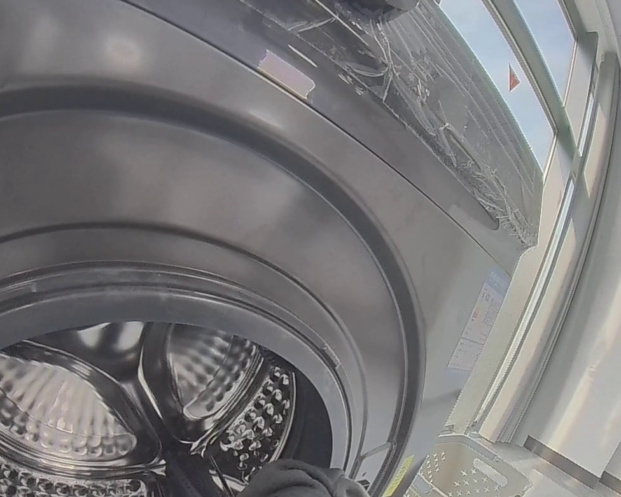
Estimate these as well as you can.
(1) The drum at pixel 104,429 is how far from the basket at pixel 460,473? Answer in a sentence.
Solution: The basket at pixel 460,473 and the drum at pixel 104,429 sit about 35.4 in from each other.
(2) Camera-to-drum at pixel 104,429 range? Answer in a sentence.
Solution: The z-distance from the camera to the drum at pixel 104,429 is 15.5 in.
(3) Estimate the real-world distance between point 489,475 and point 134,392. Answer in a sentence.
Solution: The actual distance between point 489,475 and point 134,392 is close to 35.2 in.
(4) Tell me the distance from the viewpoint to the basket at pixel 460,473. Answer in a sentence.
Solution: In this image, the depth of the basket at pixel 460,473 is roughly 29.2 in.
